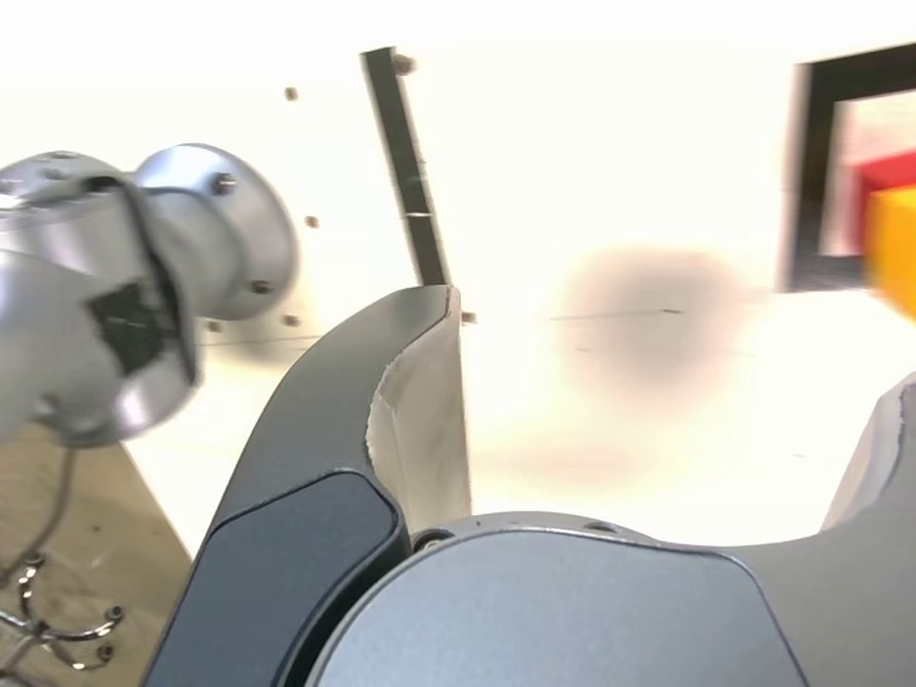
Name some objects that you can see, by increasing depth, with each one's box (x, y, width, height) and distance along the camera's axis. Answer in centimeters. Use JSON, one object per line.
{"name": "yellow block", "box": [867, 186, 49, 132], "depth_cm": 20.8}
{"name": "black strip", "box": [787, 44, 129, 247], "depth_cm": 23.4}
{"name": "red block", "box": [850, 152, 66, 103], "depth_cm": 23.8}
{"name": "black strip", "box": [86, 176, 113, 209], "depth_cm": 26.5}
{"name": "black strip", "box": [362, 47, 89, 238], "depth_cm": 27.6}

